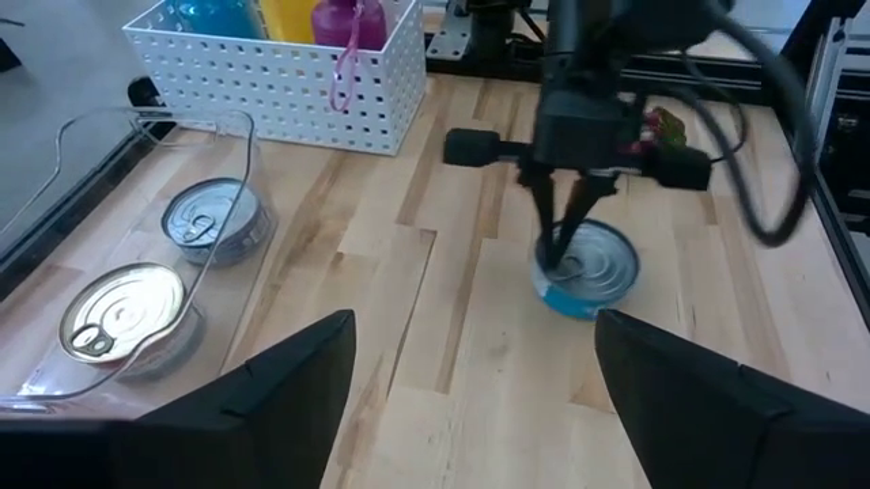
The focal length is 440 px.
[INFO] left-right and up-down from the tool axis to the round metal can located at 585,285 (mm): right: 108 and down: 96
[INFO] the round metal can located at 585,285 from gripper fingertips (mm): 272
